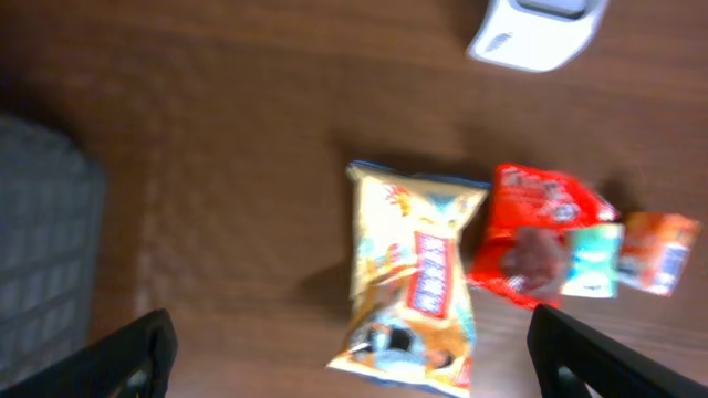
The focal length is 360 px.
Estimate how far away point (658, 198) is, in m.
0.382
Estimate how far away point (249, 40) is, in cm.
36.5
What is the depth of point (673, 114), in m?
0.380
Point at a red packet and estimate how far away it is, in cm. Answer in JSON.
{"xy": [544, 203], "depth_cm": 33.6}
